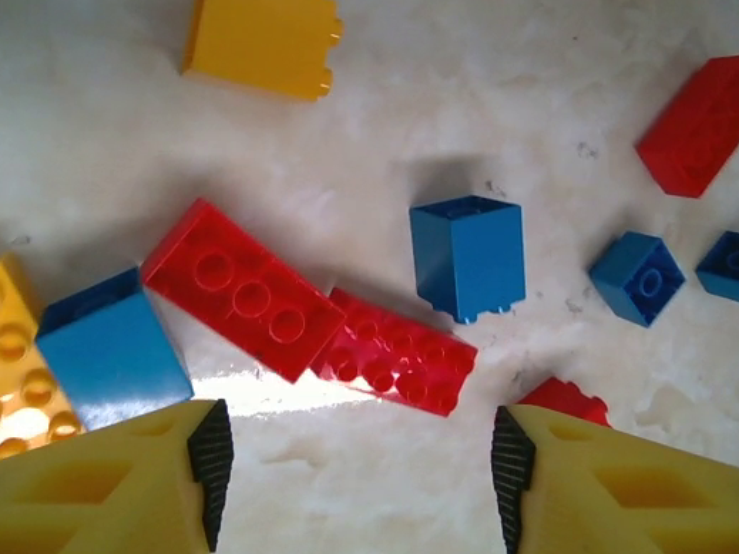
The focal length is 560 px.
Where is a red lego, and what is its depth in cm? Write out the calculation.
Position in the image: (704, 124)
Edges: (674, 100), (737, 147)
Size in pixels = √((737 − 674)² + (147 − 100)²) = 79 px
Actual size ≈ 3.7 cm
Depth = focal length × actual size / size in pixels = 560 × 3.7 / 79 = 26.2 cm
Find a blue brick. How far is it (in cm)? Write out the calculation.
Position in the image: (467, 238)
Edges: (464, 198), (475, 318)
Size in pixels = √((475 − 464)² + (318 − 198)²) = 121 px
Actual size ≈ 4.8 cm
Depth = focal length × actual size / size in pixels = 560 × 4.8 / 121 = 22.2 cm
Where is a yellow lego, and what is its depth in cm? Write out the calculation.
Position in the image: (264, 32)
Edges: (194, 14), (331, 46)
Size in pixels = √((331 − 194)² + (46 − 14)²) = 141 px
Actual size ≈ 4.1 cm
Depth = focal length × actual size / size in pixels = 560 × 4.1 / 141 = 16.3 cm
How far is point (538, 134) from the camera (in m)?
0.247
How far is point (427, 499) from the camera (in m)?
0.257
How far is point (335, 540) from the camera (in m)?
0.241
